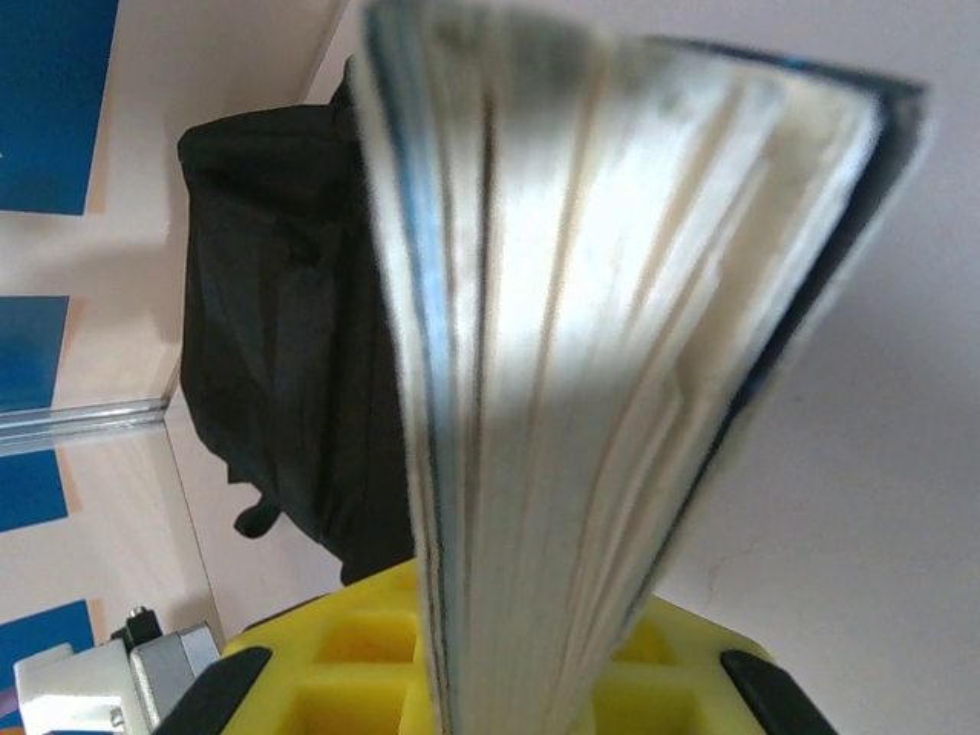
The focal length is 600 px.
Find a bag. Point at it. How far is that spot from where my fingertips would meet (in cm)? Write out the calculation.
Where the fingertips would meet: at (495, 582), depth ≈ 9.4 cm
Bag: at (287, 366), depth ≈ 39.1 cm
Ahead = object depth - fingertip depth = 39.1 - 9.4 = 29.7 cm
Right of the fingertips ≈ -13.1 cm
Down from the fingertips ≈ -3.4 cm
Straight-line distance = √(ahead² + right² + down²) = √(29.7² + (-13.1)² + (-3.4)²) = 32.6 cm
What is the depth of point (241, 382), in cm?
46.1
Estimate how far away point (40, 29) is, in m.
0.400
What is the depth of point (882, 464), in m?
0.215
